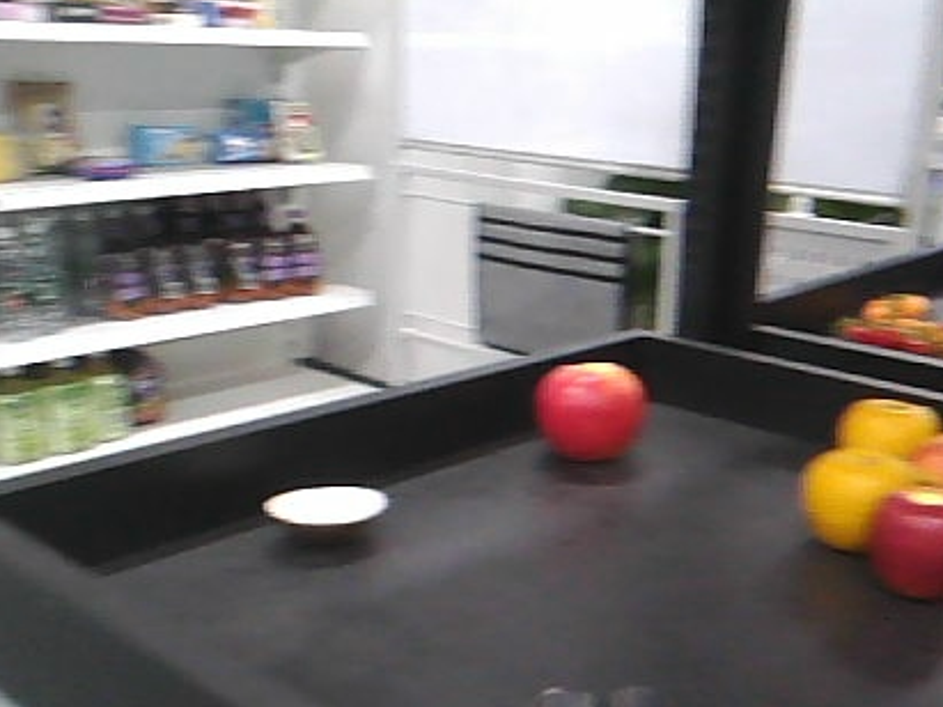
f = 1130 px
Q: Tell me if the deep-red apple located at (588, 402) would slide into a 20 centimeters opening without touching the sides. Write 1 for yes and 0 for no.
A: 1
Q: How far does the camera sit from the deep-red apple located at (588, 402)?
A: I'd say 97.9 centimeters.
